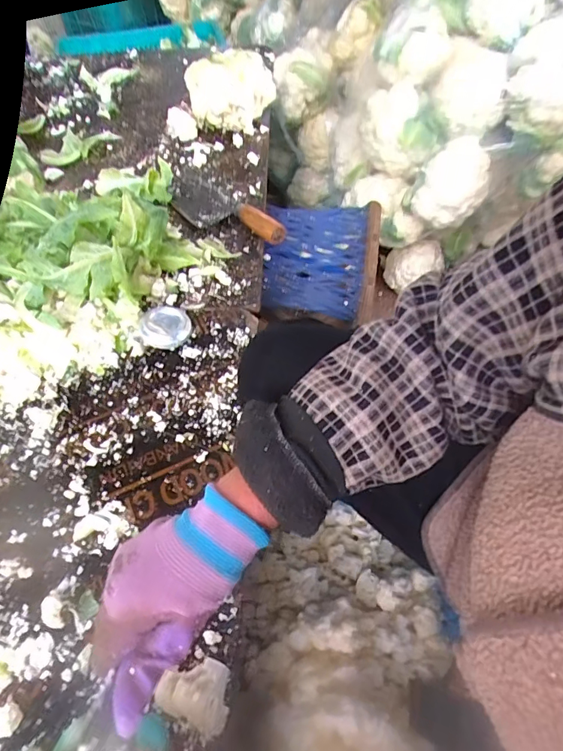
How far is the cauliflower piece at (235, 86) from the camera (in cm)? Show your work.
Edge pixels: (186, 88), (276, 88)
Actual size ≈ 18.7 cm
Size in pixels = 276 - 186 = 90 px
Focal length ≈ 440 px
Depth = focal length × actual size / size in pixels = 440 × 18.7 / 90 = 91.4 cm
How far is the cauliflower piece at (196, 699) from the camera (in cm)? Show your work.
Edge pixels: (205, 657), (205, 741)
Actual size ≈ 6.3 cm
Size in pixels = 741 - 657 = 84 px
Depth = focal length × actual size / size in pixels = 440 × 6.3 / 84 = 33.0 cm
